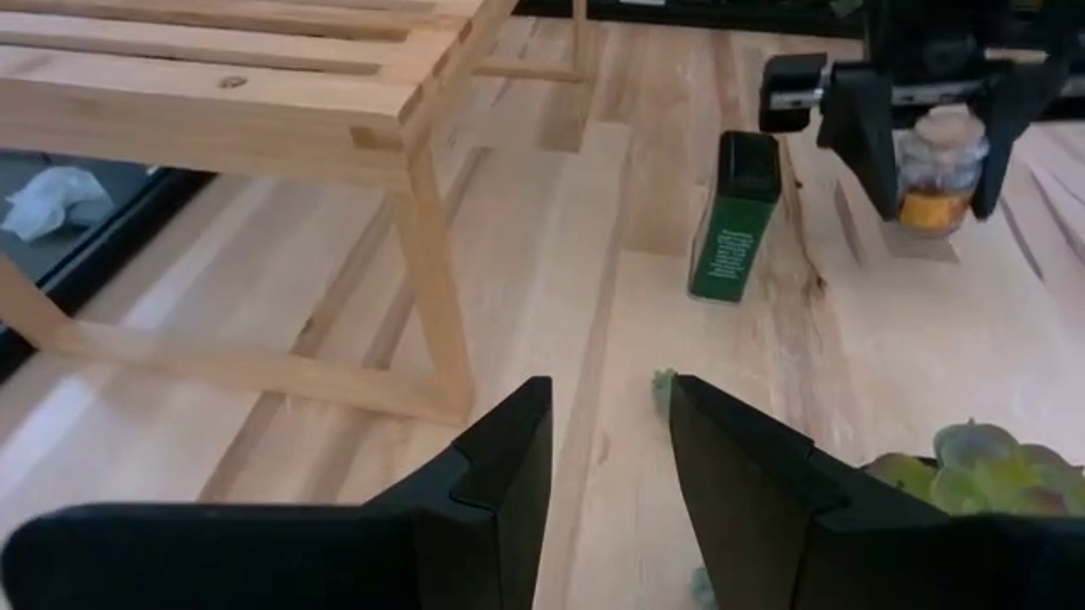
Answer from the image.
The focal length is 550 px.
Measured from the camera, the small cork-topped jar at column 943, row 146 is 28.5 centimetres away.
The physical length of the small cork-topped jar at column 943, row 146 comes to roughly 6.7 centimetres.
